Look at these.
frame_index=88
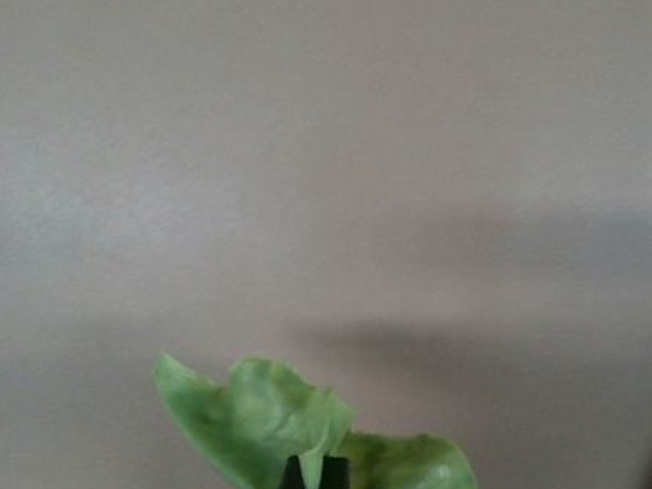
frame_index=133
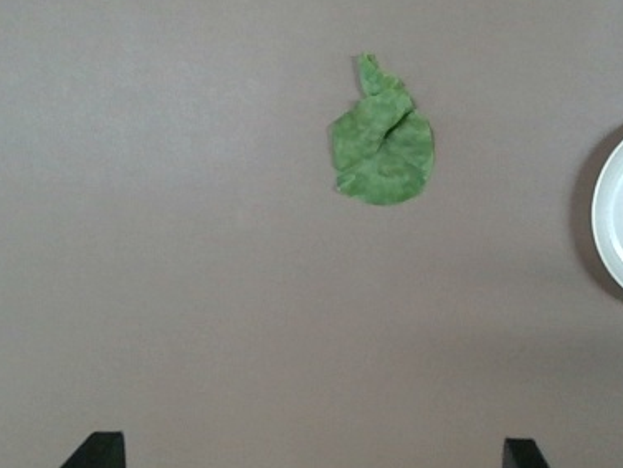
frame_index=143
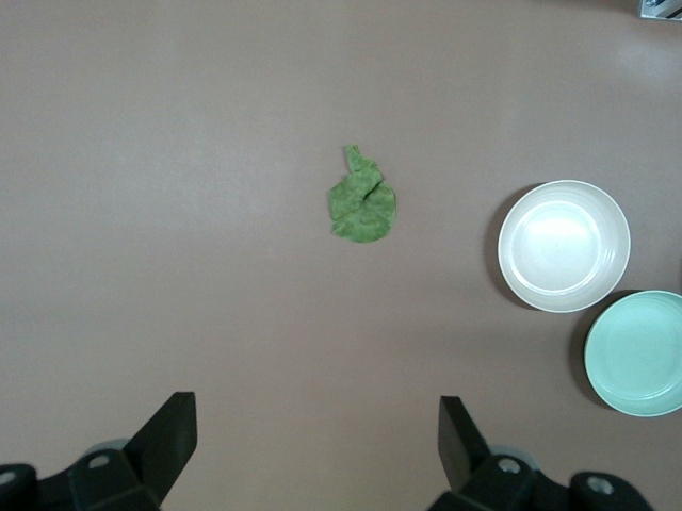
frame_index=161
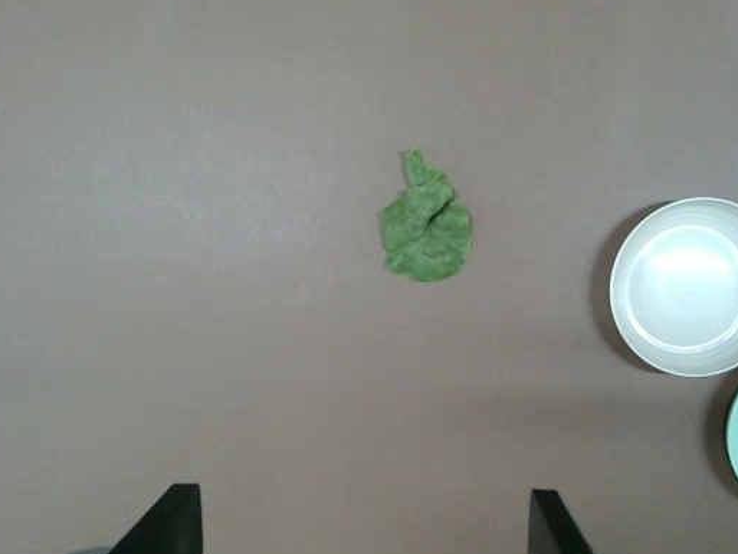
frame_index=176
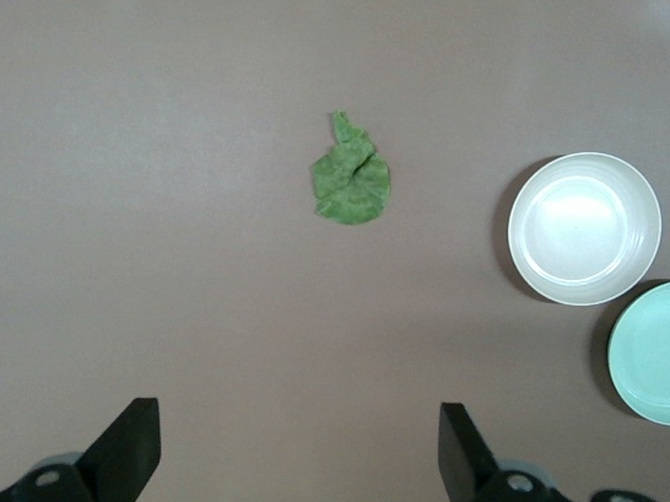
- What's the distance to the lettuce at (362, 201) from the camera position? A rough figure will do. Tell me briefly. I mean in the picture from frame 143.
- Close to 62 centimeters.
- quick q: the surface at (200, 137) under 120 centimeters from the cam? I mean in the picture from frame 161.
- Yes
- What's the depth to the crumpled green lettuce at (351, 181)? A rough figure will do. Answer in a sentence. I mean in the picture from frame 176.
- The depth is 62 centimeters.
